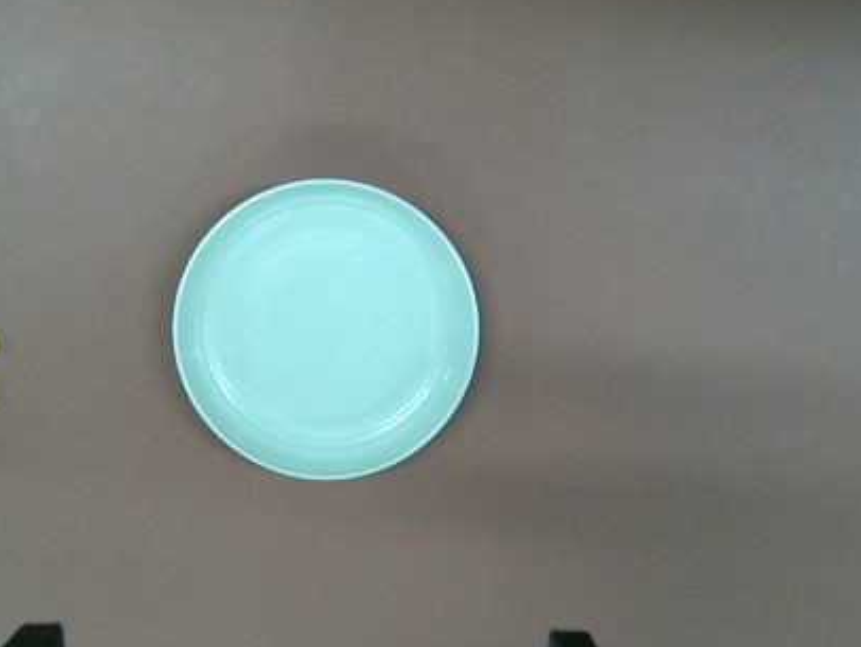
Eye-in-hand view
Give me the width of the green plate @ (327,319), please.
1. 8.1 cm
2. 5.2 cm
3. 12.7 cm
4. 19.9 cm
4
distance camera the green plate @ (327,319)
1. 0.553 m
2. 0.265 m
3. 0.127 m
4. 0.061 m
1
